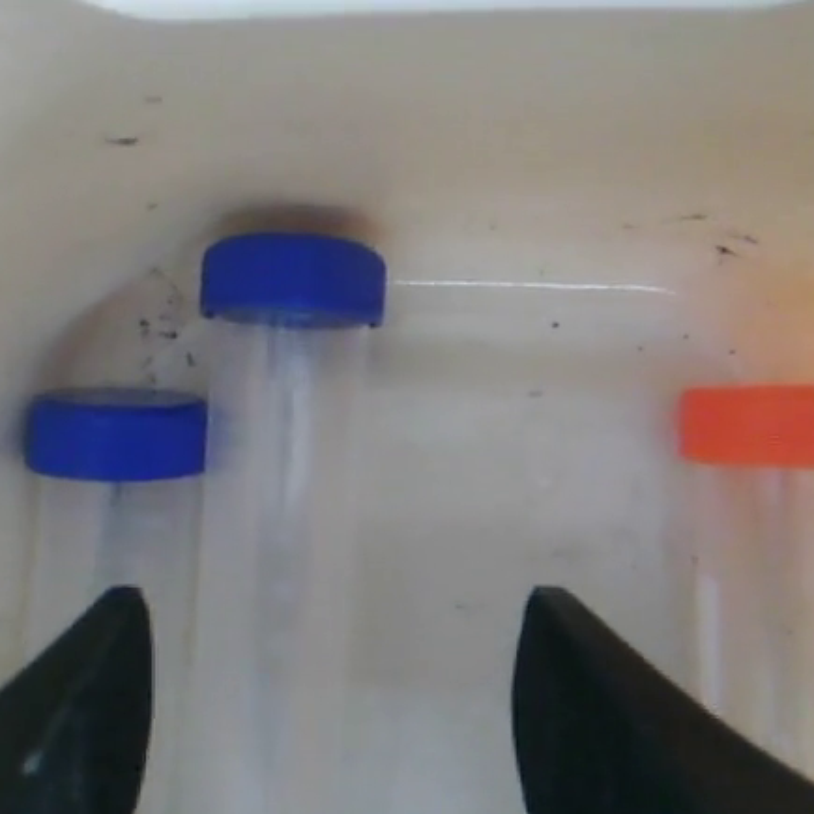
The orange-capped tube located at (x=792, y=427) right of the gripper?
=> yes
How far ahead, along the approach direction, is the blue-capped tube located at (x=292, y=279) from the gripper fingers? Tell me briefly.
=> The blue-capped tube located at (x=292, y=279): 0.053 meters.
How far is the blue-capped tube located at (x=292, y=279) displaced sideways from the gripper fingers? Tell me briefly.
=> 0.007 meters left to line up with the blue-capped tube located at (x=292, y=279).
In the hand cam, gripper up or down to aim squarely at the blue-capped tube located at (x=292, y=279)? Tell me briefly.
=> That's a move up.
